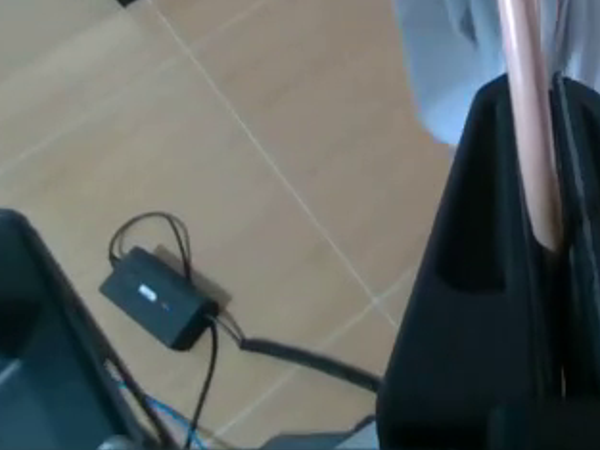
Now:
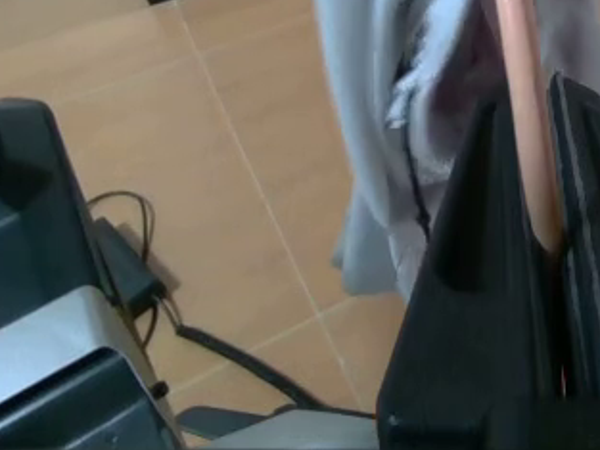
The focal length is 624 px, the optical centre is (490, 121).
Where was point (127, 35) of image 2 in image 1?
[107, 45]
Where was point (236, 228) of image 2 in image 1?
[273, 227]
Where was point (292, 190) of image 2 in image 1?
[319, 175]
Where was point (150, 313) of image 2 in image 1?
[209, 332]
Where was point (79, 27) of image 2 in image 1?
[57, 48]
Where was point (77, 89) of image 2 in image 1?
[74, 114]
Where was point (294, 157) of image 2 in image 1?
[312, 140]
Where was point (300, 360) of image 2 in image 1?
[371, 348]
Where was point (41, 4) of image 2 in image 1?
[11, 32]
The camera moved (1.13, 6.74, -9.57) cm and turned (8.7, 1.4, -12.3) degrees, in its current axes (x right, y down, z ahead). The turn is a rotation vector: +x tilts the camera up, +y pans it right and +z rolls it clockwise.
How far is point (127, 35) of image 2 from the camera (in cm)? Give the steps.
Match in image 1: (107, 45)
Lens distortion: small
Without the rotation = (107, 45) rotated by (-8.7, -1.4, 12.3) degrees = (107, 58)
Disparity in y = 58 - 35 = 23 px
Pixels from centre = 58 - 121 = -63 px
Depth = (focal length * move down - pixels from centre * move ahead) / disparity = (624 * 6.74 - (-63) * (-9.57)) / 23 = (4205.76 - 602.91) / 23 = 3602.85 / 23 = 156.6 cm
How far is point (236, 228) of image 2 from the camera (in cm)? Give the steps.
Match in image 1: (273, 227)
Lens distortion: small
Without the rotation = (273, 227) rotated by (-8.7, -1.4, 12.3) degrees = (220, 275)
Disparity in y = 275 - 228 = 47 px
Pixels from centre = 275 - 121 = 154 px
Depth = (focal length * move down - pixels from centre * move ahead) / disparity = (624 * 6.74 - 154 * (-9.57)) / 47 = (4205.76 - (-1473.78)) / 47 = 5679.54 / 47 = 120.8 cm
